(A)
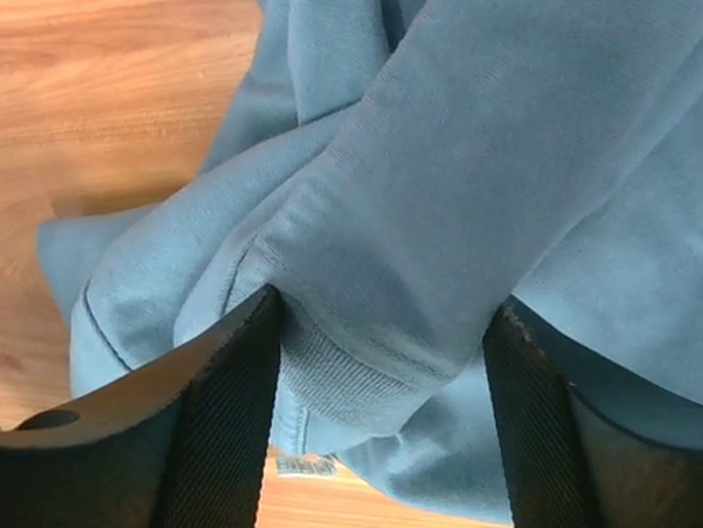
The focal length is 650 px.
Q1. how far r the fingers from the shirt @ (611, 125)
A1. 6.4 cm

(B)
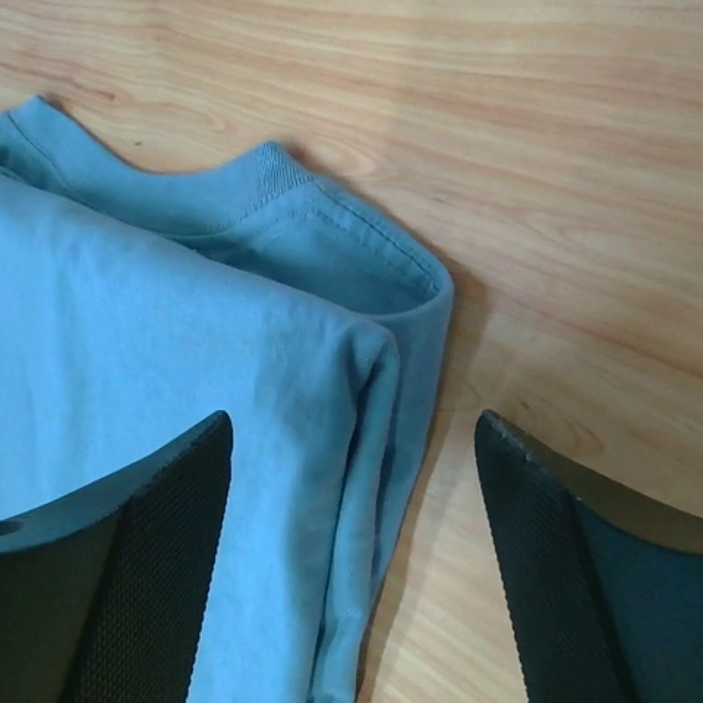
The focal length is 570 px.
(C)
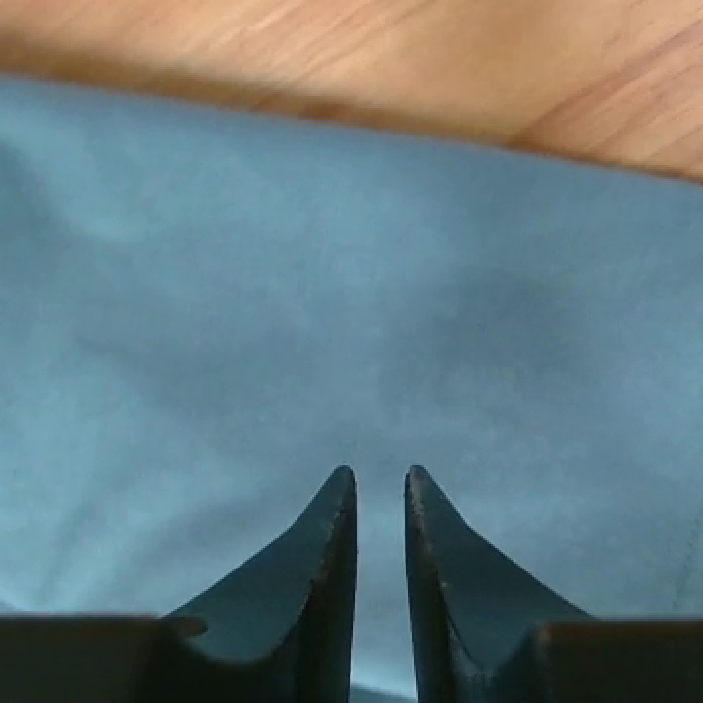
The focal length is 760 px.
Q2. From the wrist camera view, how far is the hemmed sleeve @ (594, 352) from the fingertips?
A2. 5.3 cm

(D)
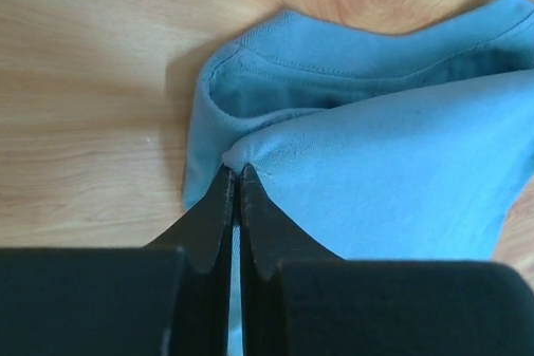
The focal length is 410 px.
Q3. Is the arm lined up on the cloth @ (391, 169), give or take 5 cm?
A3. no

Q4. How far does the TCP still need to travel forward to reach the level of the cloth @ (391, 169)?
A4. 3.8 cm

